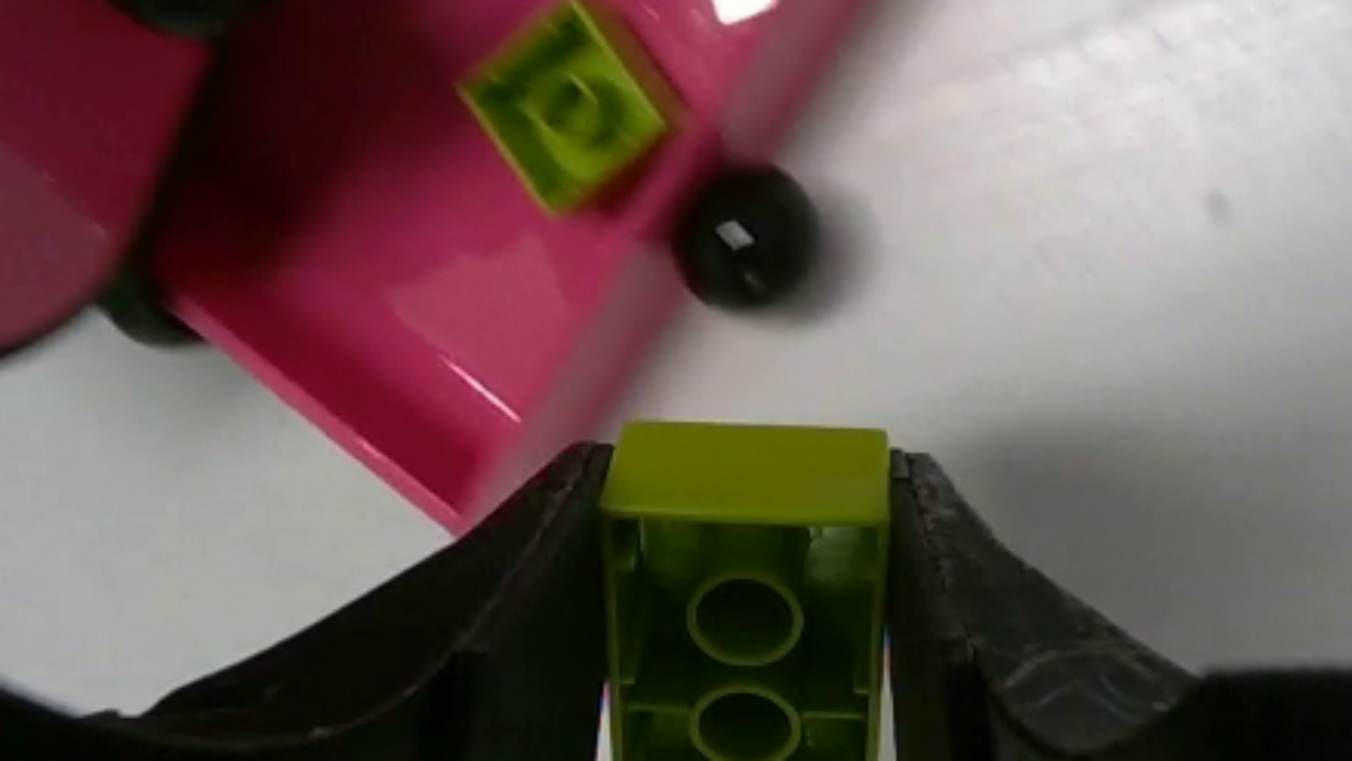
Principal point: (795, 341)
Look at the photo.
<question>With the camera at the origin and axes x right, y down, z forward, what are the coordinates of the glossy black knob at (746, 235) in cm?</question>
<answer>(-0.9, -2.0, 22.9)</answer>
